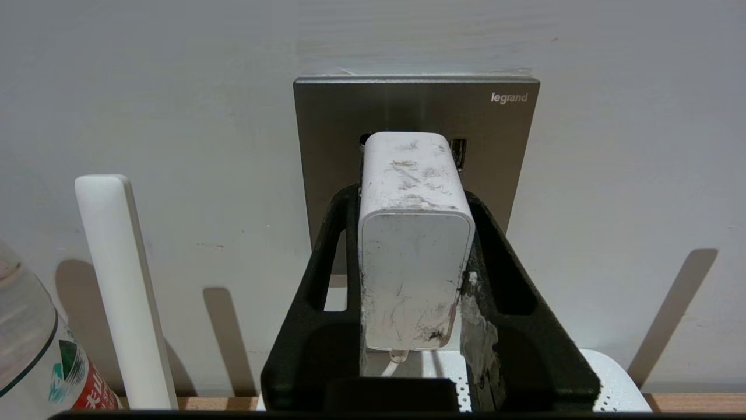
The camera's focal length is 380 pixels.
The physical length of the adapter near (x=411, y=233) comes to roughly 7.0 cm.
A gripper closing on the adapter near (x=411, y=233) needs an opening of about 3.0 cm.
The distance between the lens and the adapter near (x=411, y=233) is 9.7 cm.
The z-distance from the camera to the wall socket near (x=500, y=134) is 13.8 cm.
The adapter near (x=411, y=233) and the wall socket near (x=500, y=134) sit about 6.5 cm from each other.
